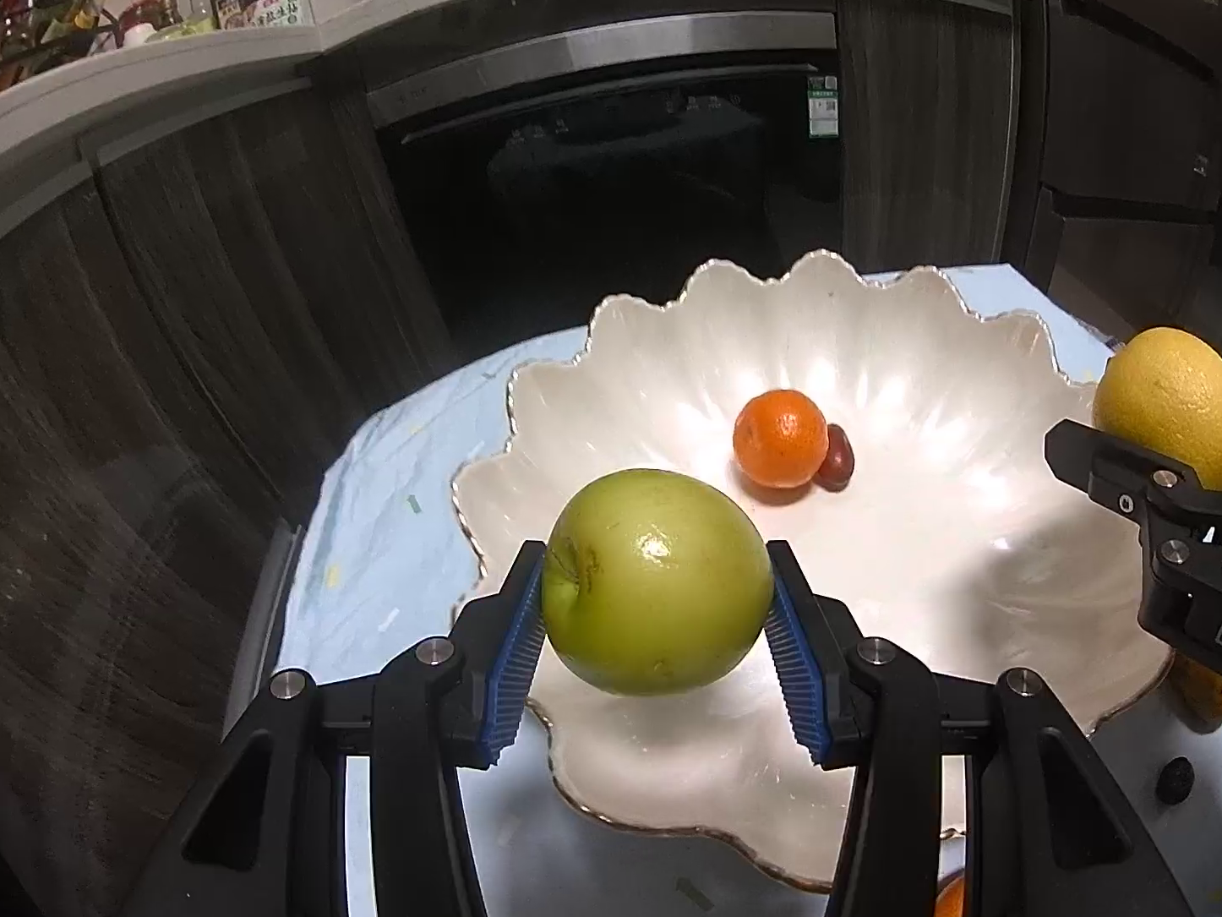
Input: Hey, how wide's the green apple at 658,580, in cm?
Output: 4.4 centimeters
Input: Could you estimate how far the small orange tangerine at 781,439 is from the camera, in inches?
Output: 8.5 inches
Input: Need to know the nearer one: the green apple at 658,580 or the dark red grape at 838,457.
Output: The green apple
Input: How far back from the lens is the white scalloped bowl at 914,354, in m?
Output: 0.258 meters
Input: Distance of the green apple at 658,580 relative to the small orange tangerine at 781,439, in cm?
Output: 14.3 centimeters
